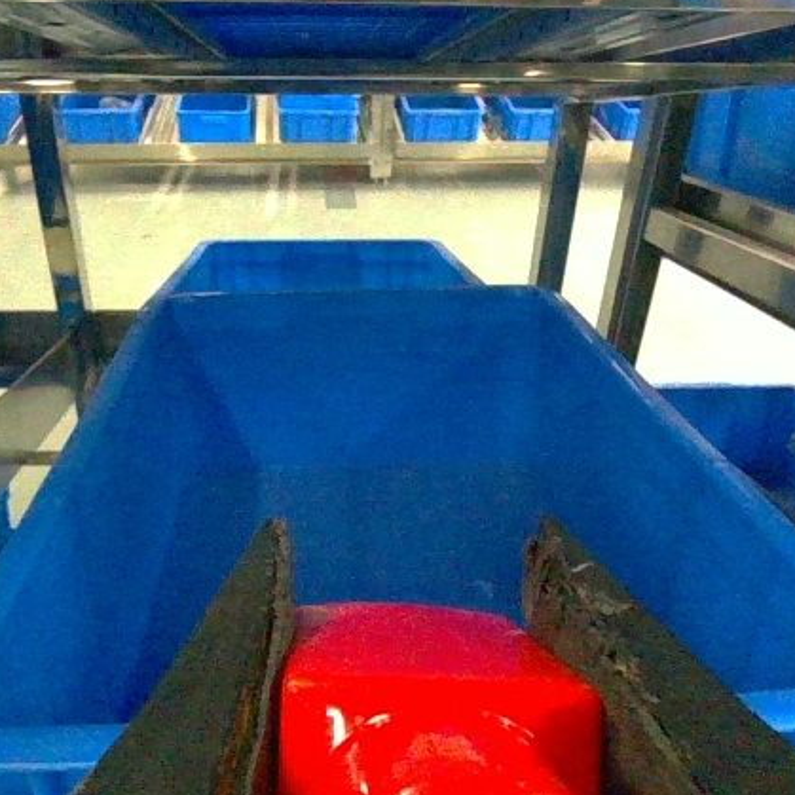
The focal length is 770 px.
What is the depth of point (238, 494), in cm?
63.5
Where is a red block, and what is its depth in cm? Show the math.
Location: (441, 702)
Edges: (281, 704), (600, 704)
Size in the image = 600 - 281 = 319 px
True size ≈ 3.1 cm
Depth = focal length * true size / size in the image = 770 * 3.1 / 319 = 7.5 cm
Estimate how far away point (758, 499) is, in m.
0.35
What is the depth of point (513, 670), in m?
0.08
